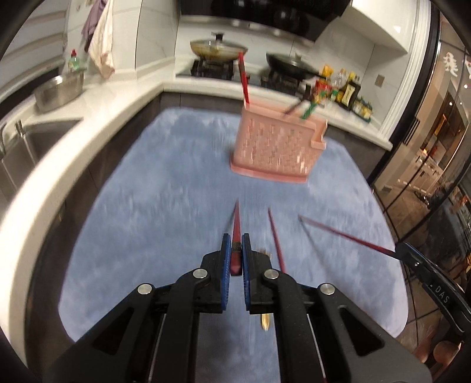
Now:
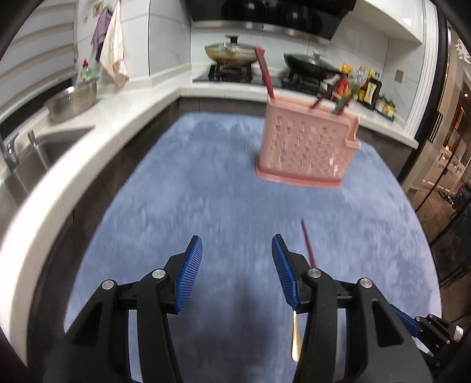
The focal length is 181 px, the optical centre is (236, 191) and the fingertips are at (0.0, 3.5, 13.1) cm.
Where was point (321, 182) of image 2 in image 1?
[288, 177]
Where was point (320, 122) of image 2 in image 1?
[288, 126]
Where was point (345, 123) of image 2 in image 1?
[311, 127]
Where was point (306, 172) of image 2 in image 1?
[274, 167]
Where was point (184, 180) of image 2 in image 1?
[166, 171]
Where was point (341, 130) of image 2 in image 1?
[307, 133]
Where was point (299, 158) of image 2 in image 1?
[268, 155]
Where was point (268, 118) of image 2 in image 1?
[243, 119]
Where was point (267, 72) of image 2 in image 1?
[245, 78]
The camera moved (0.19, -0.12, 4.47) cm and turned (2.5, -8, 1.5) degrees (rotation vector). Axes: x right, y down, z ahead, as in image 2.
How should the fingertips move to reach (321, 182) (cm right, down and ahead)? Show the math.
Same point in image 1: (288, 177)
Lens distortion: small
Without the rotation = (288, 177) rotated by (-2.5, 8, -1.5) degrees = (316, 183)
Disparity in x = 316 - 321 = -5 px, too small to triangulate
Depth by eye ≈ 33.3 cm
Right of the camera ≈ 17.0 cm
Down from the camera ≈ -1.7 cm
From the fingertips = (right, down, depth) - fingertips = (17.0, -1.7, 33.3) - (0.0, 3.5, 13.1) = (17.0, -5.2, 20.2) cm
Would closing now pinch that exact spot? no
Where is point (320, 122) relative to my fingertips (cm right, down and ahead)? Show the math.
Same point in image 1: (288, 126)
Lens distortion: too large to triangulate
Depth by eye ≈ 24.5 cm
Right of the camera ≈ 13.1 cm
Down from the camera ≈ -10.6 cm
From the fingertips = (right, down, depth) - fingertips = (13.1, -10.6, 24.5) - (0.0, 3.5, 13.1) = (13.1, -14.1, 11.4) cm
Would closing now pinch that exact spot? no
